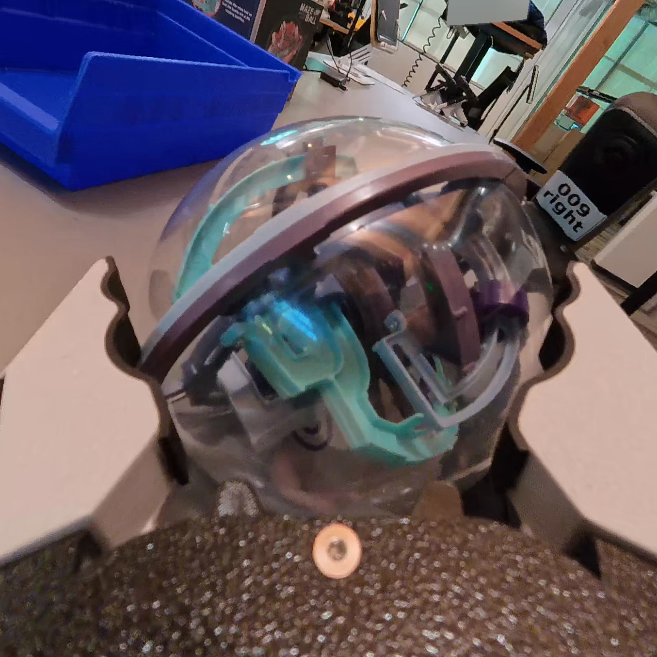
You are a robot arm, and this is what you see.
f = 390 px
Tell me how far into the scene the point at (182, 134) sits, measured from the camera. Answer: 32.9 centimetres.
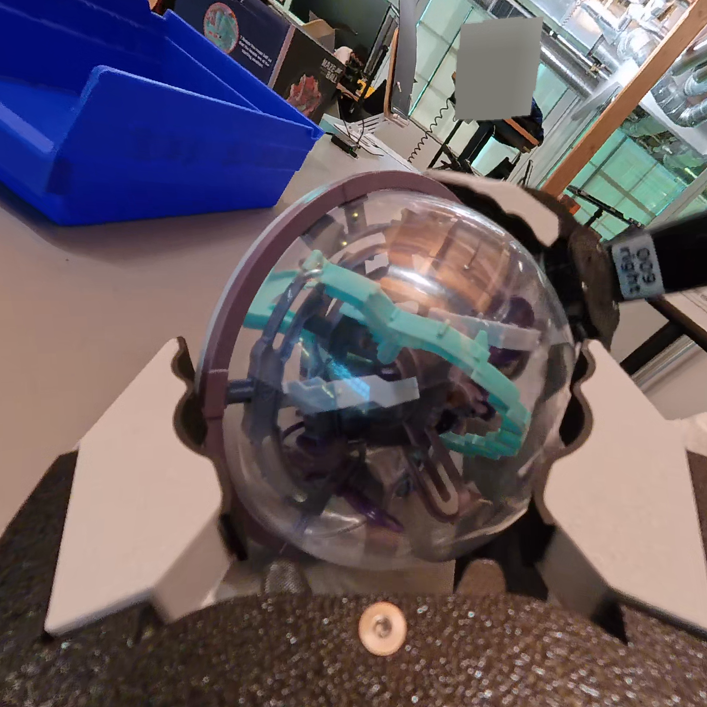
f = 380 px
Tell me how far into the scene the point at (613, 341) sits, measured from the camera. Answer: 382.3 centimetres.
